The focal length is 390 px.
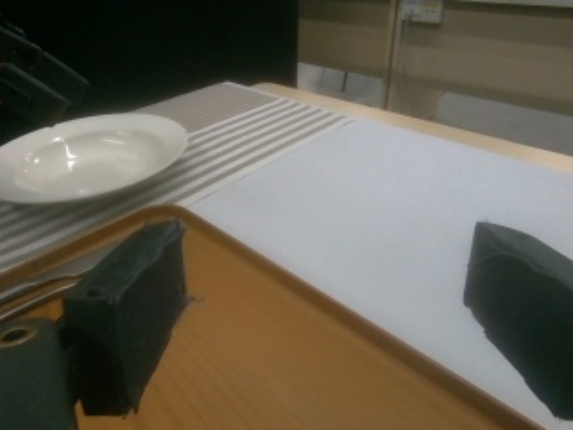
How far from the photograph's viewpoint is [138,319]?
2.73 inches

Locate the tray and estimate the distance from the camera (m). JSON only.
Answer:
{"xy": [269, 341], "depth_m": 0.247}

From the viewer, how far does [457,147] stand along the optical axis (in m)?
0.479

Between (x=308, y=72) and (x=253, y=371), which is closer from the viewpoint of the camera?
(x=253, y=371)

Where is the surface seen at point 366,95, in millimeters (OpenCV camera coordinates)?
(355, -529, 1724)

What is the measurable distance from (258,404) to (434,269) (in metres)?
0.169

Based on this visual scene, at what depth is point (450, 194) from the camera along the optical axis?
0.390m

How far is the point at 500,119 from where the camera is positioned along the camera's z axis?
1.427m

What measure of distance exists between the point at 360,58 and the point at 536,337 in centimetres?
169.9

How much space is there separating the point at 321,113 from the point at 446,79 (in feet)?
3.574

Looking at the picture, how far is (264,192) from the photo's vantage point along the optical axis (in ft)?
1.325

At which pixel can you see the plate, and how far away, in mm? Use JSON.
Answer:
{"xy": [79, 156], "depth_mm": 459}

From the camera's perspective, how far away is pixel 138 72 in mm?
843

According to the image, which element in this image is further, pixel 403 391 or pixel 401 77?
pixel 401 77

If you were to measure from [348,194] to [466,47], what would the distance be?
1.258 metres

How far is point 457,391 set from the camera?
0.211 metres

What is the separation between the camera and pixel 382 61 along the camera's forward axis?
156.5cm

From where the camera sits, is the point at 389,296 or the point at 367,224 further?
the point at 367,224

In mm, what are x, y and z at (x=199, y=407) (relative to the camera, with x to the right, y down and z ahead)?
(-47, 105, 212)
